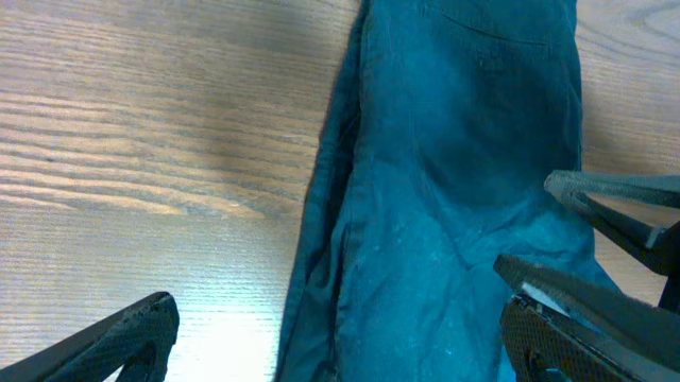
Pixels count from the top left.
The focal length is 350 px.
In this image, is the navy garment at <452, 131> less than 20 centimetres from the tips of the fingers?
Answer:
no
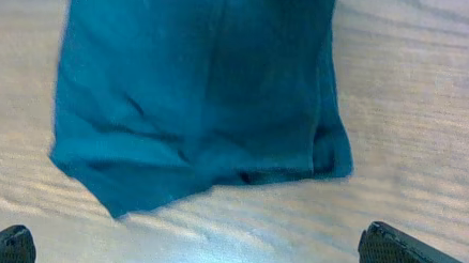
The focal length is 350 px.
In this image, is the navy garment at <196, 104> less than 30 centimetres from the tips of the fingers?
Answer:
yes
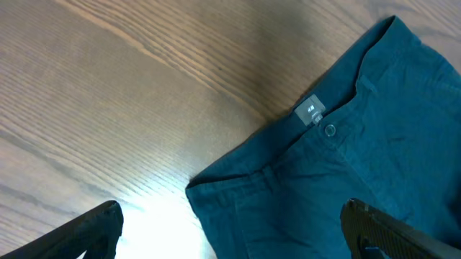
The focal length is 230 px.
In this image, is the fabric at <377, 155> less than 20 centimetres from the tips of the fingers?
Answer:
no
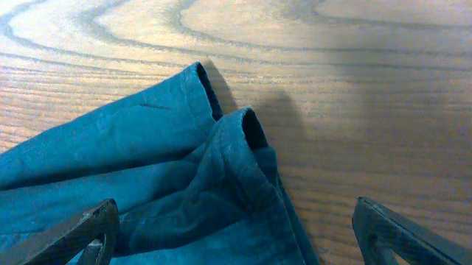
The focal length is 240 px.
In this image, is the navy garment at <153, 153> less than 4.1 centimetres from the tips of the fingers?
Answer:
no
